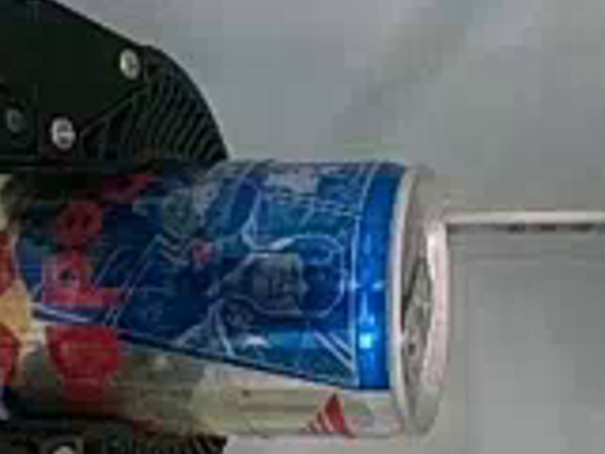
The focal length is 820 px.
### When you look at this picture and think about how far things are from the camera, which would you say is nearer, the can located at column 266, row 270 or the surface at column 463, row 289?
the can located at column 266, row 270

### As seen in the photo, which lies farther from the camera: the surface at column 417, row 157 or the surface at column 289, row 217?
the surface at column 417, row 157

### Depth check: is the surface at column 35, row 240 in front of the surface at column 383, row 119 from the camera's point of view?
yes

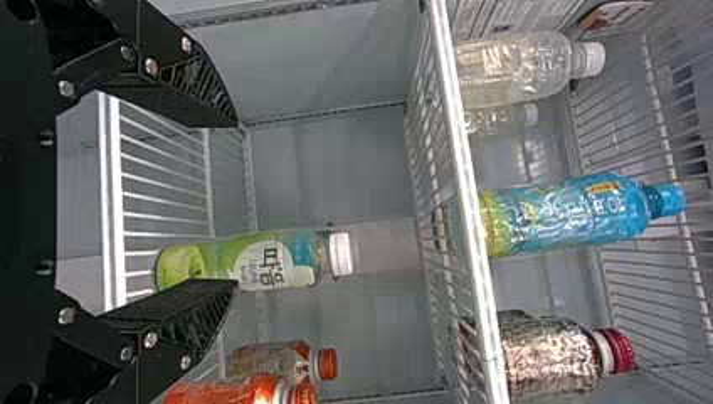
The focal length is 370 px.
### When you look at this picture and think about how far things are from the camera, which would you say is nearer, the surface at column 643, row 192 or the surface at column 429, row 133?
the surface at column 643, row 192

### As seen in the photo, which lies farther from the camera: the blue-capped plastic bottle located at column 580, row 211 or the surface at column 569, row 96?
the surface at column 569, row 96

### Depth check: is the surface at column 486, row 287 in front of the surface at column 375, row 180 from the camera's point of view?
yes

